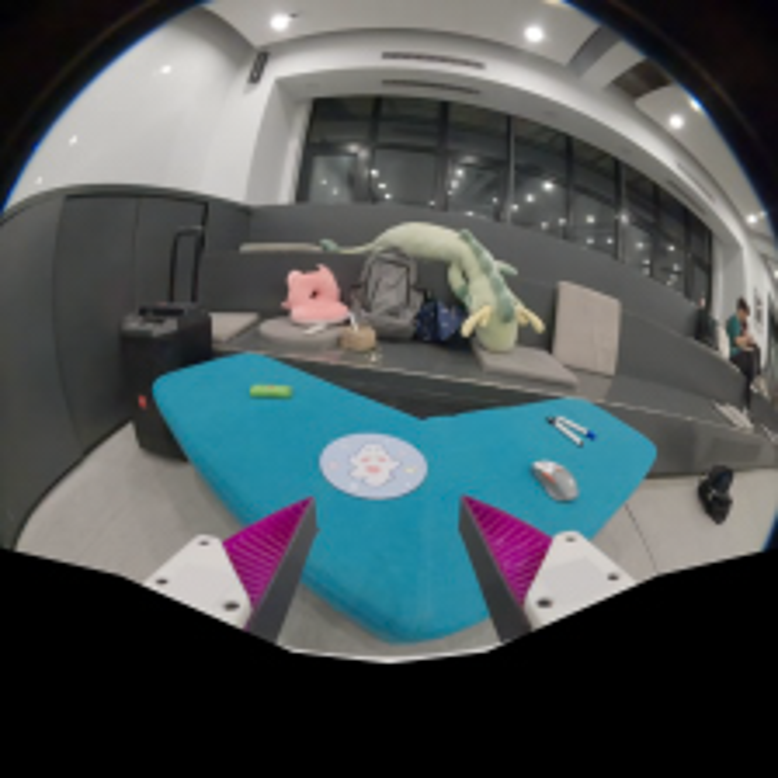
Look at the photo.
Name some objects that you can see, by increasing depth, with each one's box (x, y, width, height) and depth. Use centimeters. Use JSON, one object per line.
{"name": "silver computer mouse", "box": [531, 462, 49, 38], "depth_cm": 50.2}
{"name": "round white mouse pad", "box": [320, 434, 107, 66], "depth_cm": 54.3}
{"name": "black rolling speaker", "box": [122, 226, 90, 236], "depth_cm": 74.6}
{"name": "green dragon plush toy", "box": [320, 222, 225, 129], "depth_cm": 120.9}
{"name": "small brown box", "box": [340, 326, 35, 25], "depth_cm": 123.3}
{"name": "beige seat cushion", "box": [472, 340, 105, 49], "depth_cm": 125.0}
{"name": "beige seat cushion", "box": [212, 313, 48, 31], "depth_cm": 132.4}
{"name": "gray backpack", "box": [351, 250, 73, 90], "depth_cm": 138.8}
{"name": "beige seat cushion", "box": [552, 281, 70, 94], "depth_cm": 140.4}
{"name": "dark blue bag", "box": [413, 299, 52, 45], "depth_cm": 141.2}
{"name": "pink plush toy", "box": [281, 264, 66, 59], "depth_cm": 150.2}

